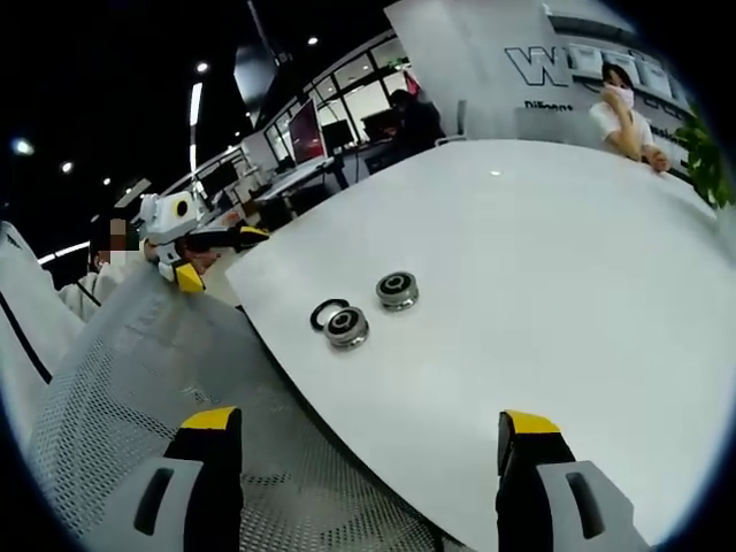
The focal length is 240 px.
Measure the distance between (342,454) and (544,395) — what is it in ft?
0.512

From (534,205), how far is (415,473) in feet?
1.269

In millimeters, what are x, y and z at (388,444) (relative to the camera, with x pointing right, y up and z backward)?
(12, -103, -142)

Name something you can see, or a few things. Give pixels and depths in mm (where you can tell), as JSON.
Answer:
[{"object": "ring", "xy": [328, 312]}, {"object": "wheels", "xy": [346, 328], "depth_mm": 217}]

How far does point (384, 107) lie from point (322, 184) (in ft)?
6.214

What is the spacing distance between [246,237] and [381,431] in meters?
0.320

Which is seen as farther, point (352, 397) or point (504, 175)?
point (504, 175)

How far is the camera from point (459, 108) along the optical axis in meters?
1.697

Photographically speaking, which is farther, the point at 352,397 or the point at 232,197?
the point at 232,197

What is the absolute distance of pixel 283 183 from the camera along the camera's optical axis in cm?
72.7

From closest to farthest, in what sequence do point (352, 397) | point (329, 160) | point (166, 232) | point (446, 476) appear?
point (446, 476)
point (352, 397)
point (166, 232)
point (329, 160)

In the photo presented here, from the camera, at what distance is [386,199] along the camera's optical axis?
503 millimetres

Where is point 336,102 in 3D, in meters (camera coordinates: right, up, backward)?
(-0.571, 3.152, -3.116)

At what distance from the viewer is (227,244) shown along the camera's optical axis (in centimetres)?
32.1

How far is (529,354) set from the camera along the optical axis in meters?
0.152

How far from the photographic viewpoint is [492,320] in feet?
0.619

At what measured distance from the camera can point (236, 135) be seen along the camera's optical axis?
3.599 metres

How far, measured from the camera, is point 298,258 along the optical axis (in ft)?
1.379
